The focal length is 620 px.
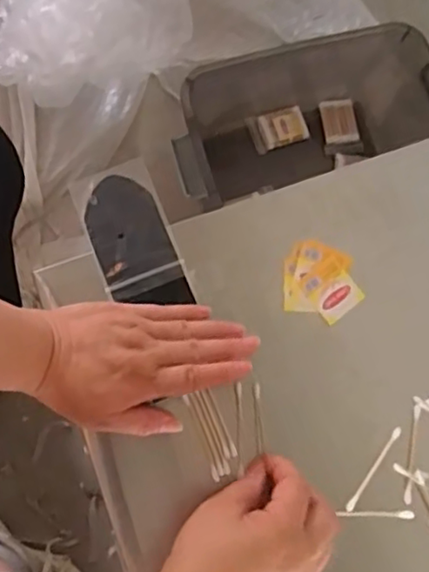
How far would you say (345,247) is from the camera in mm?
516

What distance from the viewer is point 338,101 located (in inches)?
39.82

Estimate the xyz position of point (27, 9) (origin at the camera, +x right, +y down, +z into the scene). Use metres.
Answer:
(-0.255, -0.379, 0.796)

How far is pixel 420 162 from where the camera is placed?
530 millimetres

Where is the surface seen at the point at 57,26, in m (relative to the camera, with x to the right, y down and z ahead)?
(-0.210, -0.349, 0.788)

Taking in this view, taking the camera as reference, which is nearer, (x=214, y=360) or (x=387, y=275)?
(x=214, y=360)

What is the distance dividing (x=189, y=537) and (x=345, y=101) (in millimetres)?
793

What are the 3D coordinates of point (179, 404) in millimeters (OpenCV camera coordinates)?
(-27, 89, 476)

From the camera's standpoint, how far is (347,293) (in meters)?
0.51

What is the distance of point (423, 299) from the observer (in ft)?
1.70

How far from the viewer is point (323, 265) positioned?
1.680ft

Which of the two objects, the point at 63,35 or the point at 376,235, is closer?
the point at 376,235

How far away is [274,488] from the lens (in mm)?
437

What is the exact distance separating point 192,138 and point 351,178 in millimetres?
359

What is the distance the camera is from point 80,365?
43.4 centimetres

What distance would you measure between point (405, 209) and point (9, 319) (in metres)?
0.33

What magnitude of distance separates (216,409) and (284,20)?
0.80m

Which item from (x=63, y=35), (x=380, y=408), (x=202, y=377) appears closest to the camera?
(x=202, y=377)

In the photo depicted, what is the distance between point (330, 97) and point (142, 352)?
2.314ft

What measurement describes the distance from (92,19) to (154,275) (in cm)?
45.8

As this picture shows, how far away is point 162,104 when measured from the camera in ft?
3.25

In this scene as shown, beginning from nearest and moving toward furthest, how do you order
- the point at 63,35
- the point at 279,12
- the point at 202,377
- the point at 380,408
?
the point at 202,377, the point at 380,408, the point at 63,35, the point at 279,12

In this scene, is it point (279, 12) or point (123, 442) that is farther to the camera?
point (279, 12)
